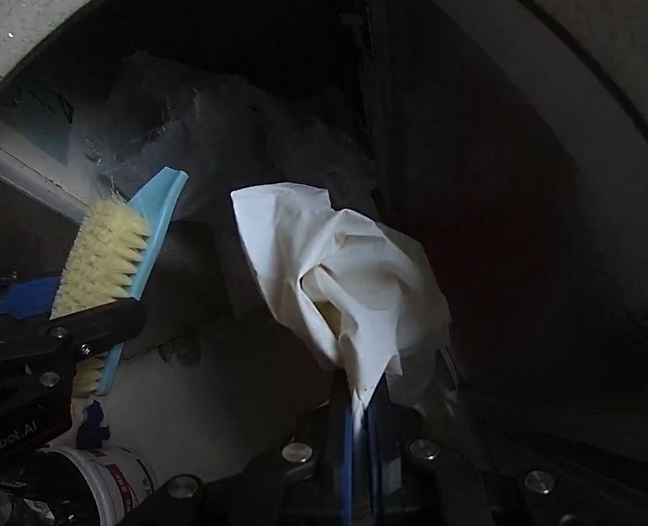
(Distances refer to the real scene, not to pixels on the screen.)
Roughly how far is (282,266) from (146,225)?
0.249ft

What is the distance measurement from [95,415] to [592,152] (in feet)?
3.783

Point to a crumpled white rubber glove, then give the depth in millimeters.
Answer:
(347, 283), 117 millimeters

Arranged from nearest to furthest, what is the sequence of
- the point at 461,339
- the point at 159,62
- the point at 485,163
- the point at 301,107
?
the point at 485,163, the point at 159,62, the point at 301,107, the point at 461,339

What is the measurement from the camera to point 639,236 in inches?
3.64

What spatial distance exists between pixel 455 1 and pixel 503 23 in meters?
0.040

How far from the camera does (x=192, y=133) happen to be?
34.4 cm

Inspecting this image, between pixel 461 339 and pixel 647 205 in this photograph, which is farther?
pixel 461 339

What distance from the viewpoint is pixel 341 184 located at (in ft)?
1.856

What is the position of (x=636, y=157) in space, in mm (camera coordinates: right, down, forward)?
(90, -33, 77)

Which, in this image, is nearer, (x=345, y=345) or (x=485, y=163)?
(x=345, y=345)

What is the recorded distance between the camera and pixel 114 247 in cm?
13.8

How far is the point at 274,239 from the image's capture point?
11.9 cm

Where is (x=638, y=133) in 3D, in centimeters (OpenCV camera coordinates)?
(8.6, -3.8, 7.0)

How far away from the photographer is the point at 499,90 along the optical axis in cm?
15.2

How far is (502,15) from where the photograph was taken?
108 mm

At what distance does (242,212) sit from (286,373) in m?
0.720

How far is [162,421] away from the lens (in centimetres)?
82.8
